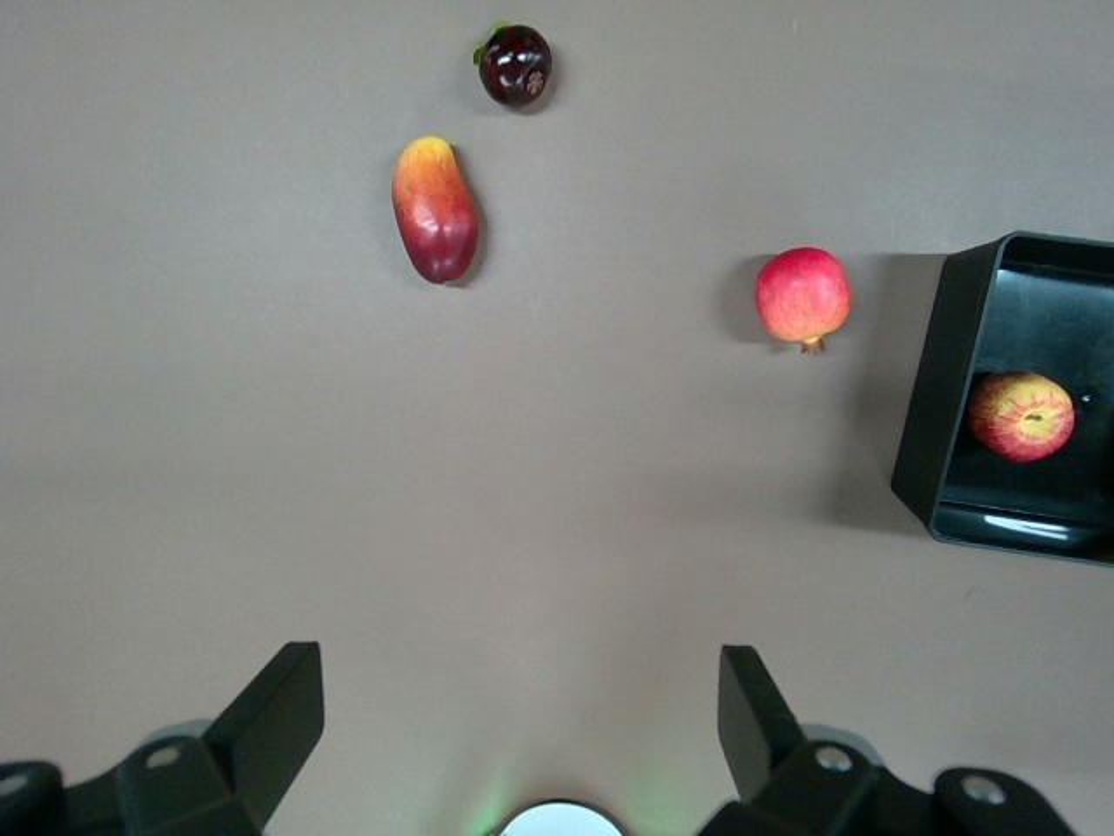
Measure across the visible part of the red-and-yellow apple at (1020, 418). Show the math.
Actual size ≈ 7.5 cm
Edge pixels: (1020, 371), (1020, 462)
Size in the image = 462 - 371 = 91 px
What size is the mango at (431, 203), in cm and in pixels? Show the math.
Actual size ≈ 11.5 cm
Edge pixels: (412, 144), (456, 278)
Size in the image = √((456 - 412)² + (278 - 144)²) = 141 px
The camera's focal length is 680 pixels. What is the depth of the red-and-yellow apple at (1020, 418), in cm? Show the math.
Depth = focal length × actual size / size in the image = 680 × 7.5 / 91 = 56.0 cm
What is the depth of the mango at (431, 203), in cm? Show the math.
Depth = focal length × actual size / size in the image = 680 × 11.5 / 141 = 55.5 cm
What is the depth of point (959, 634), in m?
0.65
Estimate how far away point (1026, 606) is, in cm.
64.2
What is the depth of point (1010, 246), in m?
0.53
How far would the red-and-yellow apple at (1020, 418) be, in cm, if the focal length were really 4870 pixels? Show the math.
Depth = focal length × actual size / size in the image = 4870 × 7.5 / 91 = 401.4 cm
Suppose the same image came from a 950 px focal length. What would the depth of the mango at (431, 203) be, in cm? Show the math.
Depth = focal length × actual size / size in the image = 950 × 11.5 / 141 = 77.5 cm
